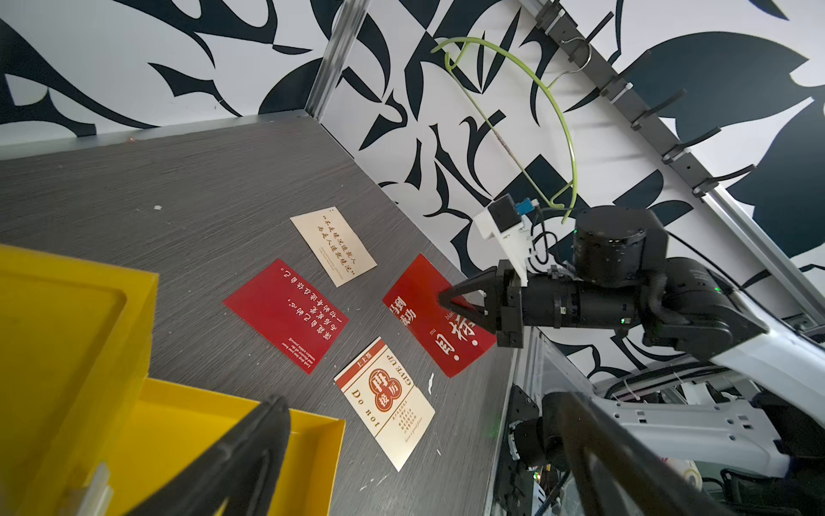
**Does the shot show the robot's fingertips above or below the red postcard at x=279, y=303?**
Below.

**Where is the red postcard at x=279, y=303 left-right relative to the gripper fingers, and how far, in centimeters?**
Left: 20.0 cm.

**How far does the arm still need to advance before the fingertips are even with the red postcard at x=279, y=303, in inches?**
Approx. 10.6 in.

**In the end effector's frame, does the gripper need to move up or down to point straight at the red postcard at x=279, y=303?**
Down.

